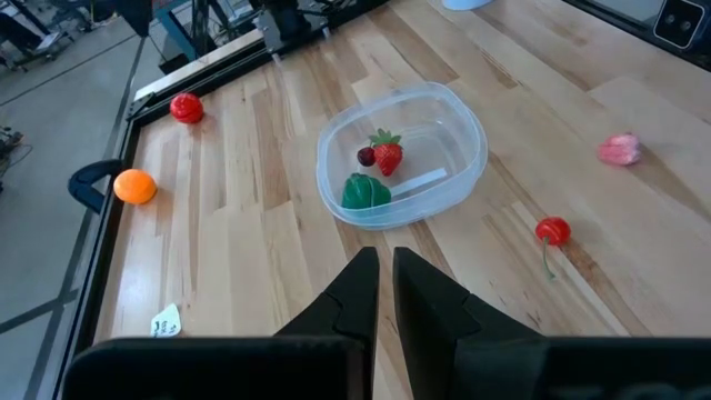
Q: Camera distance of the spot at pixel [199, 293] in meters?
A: Roughly 0.400 metres.
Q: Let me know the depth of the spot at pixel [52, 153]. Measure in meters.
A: Roughly 2.945 metres.
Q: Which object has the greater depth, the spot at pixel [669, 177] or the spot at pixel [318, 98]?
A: The spot at pixel [318, 98].
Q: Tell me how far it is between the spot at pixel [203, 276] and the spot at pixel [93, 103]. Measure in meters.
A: Roughly 3.778 metres.
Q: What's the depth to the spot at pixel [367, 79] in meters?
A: Roughly 0.539 metres.
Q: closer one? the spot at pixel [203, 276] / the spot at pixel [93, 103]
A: The spot at pixel [203, 276].
